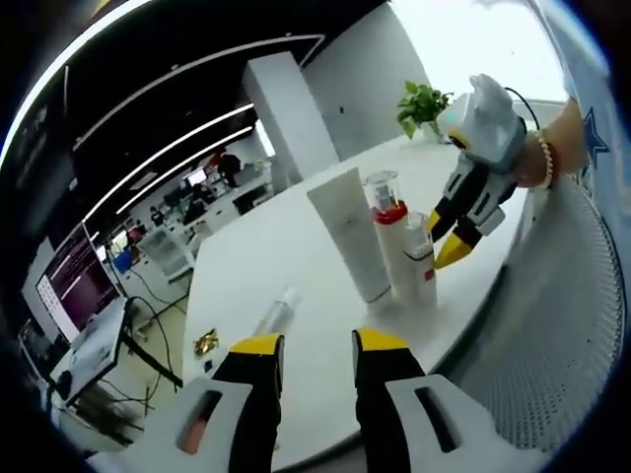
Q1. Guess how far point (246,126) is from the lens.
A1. Depth: 481.3 cm.

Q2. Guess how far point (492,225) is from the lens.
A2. Depth: 14.9 cm.

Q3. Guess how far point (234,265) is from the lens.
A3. Depth: 59.2 cm.

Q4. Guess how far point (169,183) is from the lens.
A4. Depth: 427.6 cm.

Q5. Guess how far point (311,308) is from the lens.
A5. Depth: 32.2 cm.

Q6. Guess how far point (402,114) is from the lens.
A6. Depth: 100.9 cm.

